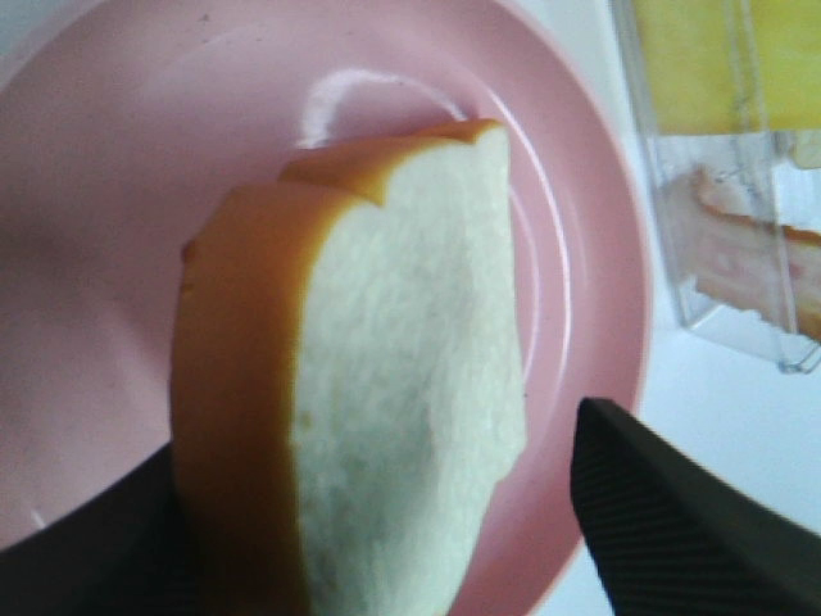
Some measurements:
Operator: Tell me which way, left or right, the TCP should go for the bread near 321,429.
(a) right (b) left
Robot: (b) left
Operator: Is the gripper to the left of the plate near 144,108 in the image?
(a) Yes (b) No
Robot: (b) No
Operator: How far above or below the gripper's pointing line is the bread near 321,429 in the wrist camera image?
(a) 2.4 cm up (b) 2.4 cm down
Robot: (a) 2.4 cm up
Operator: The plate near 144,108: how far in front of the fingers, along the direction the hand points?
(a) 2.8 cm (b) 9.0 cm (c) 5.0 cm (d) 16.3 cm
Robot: (c) 5.0 cm
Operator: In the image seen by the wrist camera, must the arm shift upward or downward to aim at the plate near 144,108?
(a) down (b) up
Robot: (b) up
